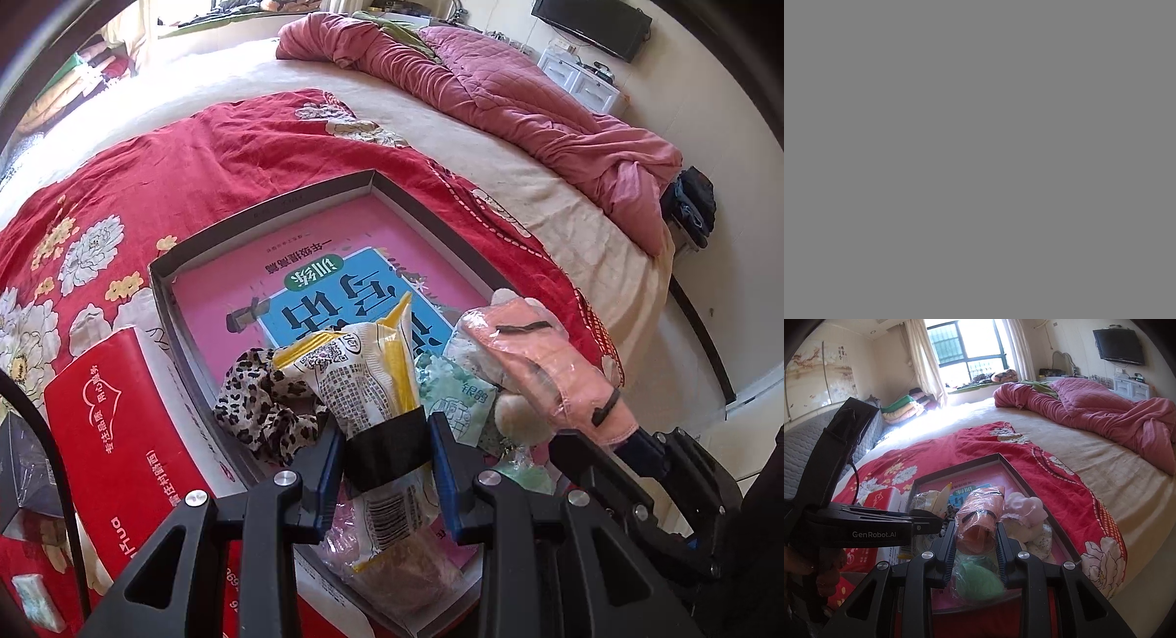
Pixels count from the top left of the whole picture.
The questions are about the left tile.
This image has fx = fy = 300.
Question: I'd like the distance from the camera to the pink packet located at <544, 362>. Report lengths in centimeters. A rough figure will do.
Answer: 11 centimeters.

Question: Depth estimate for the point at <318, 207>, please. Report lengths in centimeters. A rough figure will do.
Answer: 25 centimeters.

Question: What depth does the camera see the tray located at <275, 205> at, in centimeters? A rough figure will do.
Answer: 22 centimeters.

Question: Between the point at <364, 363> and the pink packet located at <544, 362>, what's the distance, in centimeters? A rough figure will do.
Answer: 7 centimeters.

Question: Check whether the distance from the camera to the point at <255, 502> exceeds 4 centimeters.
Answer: Yes.

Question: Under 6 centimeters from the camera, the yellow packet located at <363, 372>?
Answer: No.

